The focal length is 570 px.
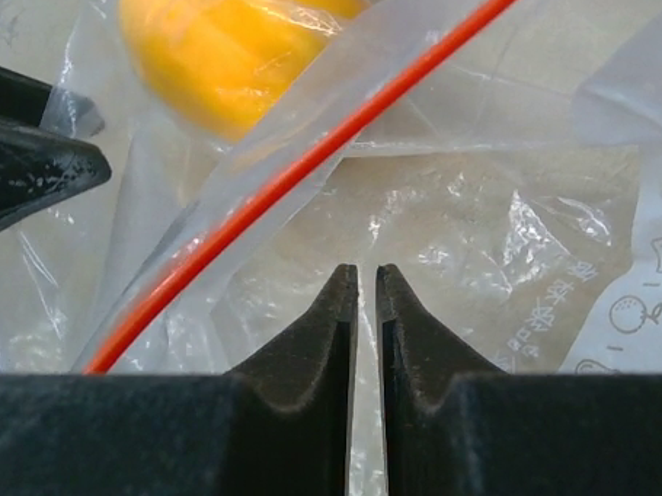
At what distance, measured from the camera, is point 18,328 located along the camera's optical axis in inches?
12.71

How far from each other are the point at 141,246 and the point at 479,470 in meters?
0.25

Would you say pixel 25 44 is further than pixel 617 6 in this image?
Yes

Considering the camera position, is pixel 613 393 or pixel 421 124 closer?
pixel 613 393

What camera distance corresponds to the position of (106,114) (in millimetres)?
299

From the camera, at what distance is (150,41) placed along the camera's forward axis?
17.3 centimetres

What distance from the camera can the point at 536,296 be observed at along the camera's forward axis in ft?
0.52

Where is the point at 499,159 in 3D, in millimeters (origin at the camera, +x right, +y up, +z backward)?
(52, 27, -171)

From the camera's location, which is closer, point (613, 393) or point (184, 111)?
point (613, 393)

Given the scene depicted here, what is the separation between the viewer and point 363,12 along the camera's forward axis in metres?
0.16

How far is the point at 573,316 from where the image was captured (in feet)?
0.50

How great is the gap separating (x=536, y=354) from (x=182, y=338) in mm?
143

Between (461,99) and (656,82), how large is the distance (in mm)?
58

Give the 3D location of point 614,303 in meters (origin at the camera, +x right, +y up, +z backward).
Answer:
(0.075, -0.015, -0.146)

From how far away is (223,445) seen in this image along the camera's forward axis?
35 mm

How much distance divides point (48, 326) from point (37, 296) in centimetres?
2.0

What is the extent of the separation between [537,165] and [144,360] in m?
0.18

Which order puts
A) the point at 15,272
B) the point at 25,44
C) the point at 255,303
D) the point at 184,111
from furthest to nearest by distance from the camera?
the point at 25,44
the point at 15,272
the point at 255,303
the point at 184,111

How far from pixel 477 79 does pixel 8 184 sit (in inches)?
5.86

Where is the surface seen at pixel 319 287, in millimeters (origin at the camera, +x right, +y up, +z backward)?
(-4, -14, -204)

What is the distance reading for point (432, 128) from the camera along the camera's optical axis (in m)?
0.18

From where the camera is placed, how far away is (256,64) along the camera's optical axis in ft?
0.52

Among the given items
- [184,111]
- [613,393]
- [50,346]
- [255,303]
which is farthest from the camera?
[50,346]
